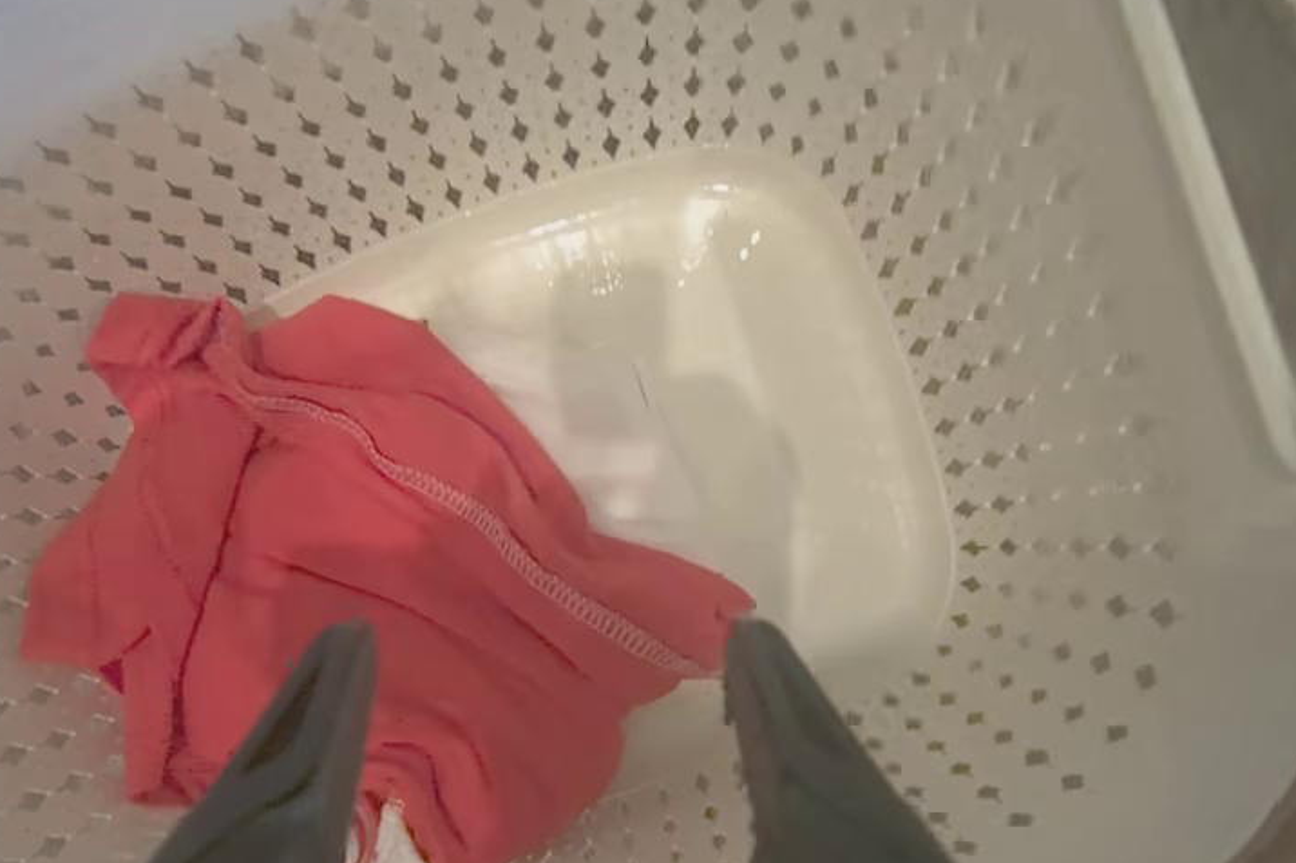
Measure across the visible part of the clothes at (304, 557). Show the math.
Physical size ≈ 20.2 cm
Endpoints: (90, 338), (566, 827)
Apparent size = √((566 - 90)² + (827 - 338)²) = 682 px
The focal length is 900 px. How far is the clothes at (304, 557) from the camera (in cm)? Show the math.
Distance from the camera = focal length · physical size / apparent size = 900 · 20.2 / 682 = 26.7 cm
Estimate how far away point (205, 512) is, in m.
0.270
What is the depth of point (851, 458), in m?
0.290
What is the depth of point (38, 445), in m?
0.257
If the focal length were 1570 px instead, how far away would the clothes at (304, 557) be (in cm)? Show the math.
Distance from the camera = focal length · physical size / apparent size = 1570 · 20.2 / 682 = 46.5 cm
